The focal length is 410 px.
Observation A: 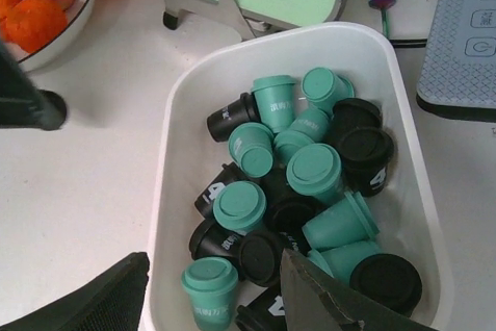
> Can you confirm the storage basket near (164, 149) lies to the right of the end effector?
no
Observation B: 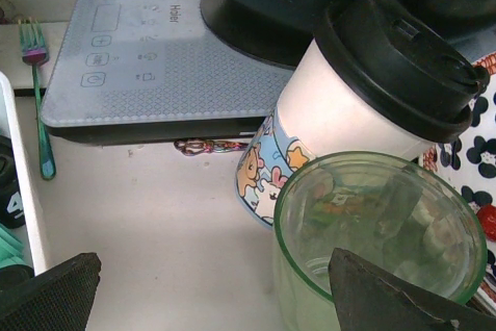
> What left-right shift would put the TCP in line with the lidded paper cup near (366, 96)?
6.9 cm to the right
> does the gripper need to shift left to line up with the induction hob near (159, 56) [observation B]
yes
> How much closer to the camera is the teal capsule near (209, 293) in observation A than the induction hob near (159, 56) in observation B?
6.9 cm
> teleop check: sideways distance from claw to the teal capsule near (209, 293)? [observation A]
0.3 cm to the right
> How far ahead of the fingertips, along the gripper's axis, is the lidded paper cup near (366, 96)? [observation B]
6.5 cm
